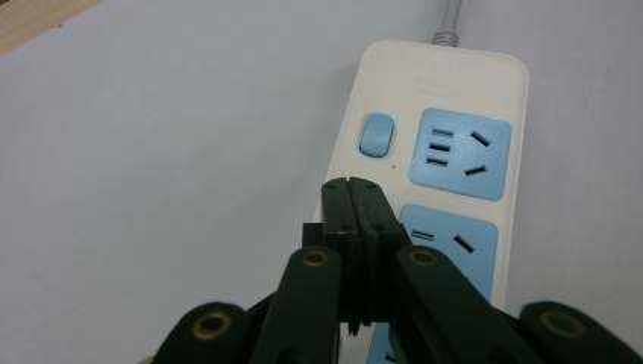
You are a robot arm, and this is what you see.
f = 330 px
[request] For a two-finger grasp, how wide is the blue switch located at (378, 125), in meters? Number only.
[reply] 0.012
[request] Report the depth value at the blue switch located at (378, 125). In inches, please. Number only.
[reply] 5.3
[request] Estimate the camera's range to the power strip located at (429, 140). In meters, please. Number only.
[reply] 0.131
